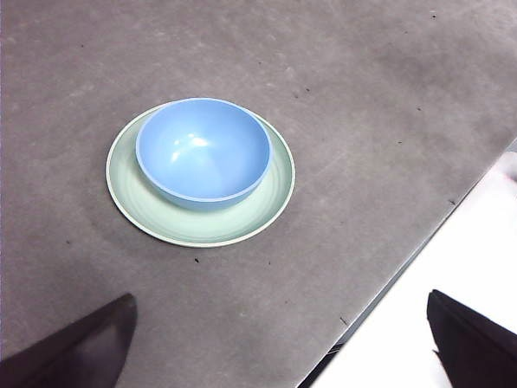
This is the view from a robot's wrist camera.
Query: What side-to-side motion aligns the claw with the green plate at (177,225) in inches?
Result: Left by 4.3 in
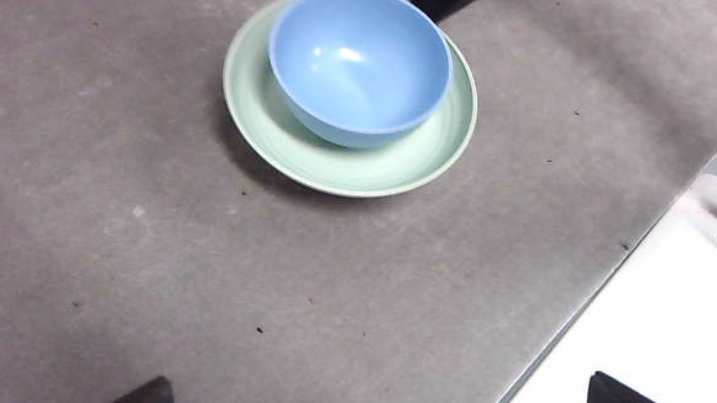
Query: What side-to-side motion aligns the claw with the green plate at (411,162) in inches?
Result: Right by 0.9 in
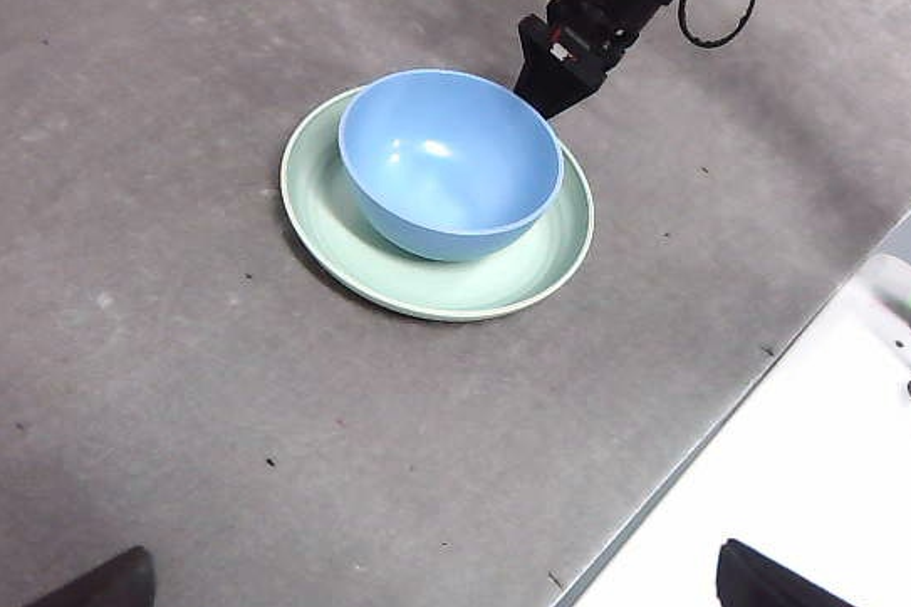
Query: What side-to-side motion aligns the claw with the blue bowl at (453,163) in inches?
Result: Right by 0.4 in
